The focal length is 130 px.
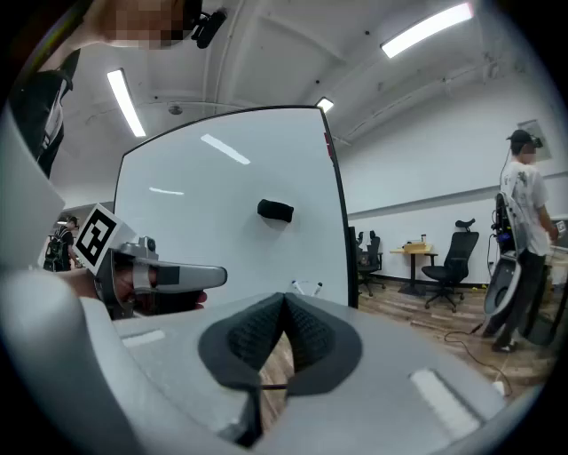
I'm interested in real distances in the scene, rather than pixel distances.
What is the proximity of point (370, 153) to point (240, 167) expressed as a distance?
312.8cm

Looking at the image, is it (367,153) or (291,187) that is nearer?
(291,187)

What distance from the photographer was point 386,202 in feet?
7.245

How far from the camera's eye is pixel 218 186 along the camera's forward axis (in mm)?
469

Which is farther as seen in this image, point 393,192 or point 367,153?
point 367,153

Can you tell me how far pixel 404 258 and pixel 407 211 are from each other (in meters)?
0.833

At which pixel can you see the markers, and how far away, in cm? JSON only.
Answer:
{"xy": [298, 288], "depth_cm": 43.6}

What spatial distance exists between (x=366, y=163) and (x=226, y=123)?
3044 mm

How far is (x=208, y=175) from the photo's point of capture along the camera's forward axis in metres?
0.470

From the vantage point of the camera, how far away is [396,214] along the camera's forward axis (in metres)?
2.083

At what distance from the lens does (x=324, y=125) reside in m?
0.507

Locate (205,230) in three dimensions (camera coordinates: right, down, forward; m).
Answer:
(-0.292, 0.018, 0.454)

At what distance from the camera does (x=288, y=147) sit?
19.38 inches

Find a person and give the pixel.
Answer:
(521, 222)

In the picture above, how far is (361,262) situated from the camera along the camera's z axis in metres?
2.343

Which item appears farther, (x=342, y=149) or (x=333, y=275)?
(x=342, y=149)

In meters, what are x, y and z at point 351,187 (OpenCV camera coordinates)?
(1.585, -0.903, 2.934)

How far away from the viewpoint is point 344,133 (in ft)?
8.324

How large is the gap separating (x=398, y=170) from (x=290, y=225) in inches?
109.33
